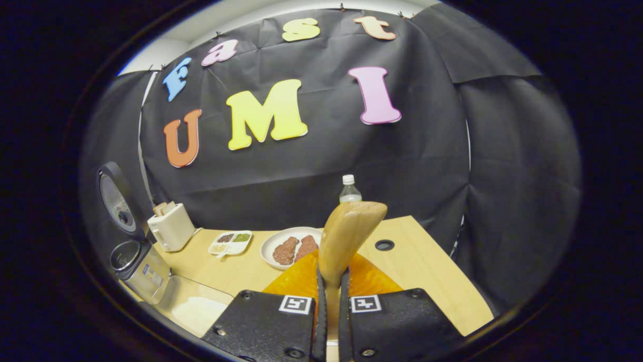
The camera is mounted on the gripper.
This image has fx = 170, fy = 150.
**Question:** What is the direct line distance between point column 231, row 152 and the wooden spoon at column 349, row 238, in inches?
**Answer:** Looks like 26.9 inches.

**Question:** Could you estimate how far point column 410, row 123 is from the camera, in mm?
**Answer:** Estimated at 558 millimetres.

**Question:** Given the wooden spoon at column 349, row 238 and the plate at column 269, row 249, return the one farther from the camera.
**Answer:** The plate is more distant.

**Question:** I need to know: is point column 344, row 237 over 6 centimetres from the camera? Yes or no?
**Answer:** yes

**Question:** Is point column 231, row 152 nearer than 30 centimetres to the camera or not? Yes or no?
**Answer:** no

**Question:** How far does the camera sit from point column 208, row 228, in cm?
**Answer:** Estimated at 67.1 centimetres.

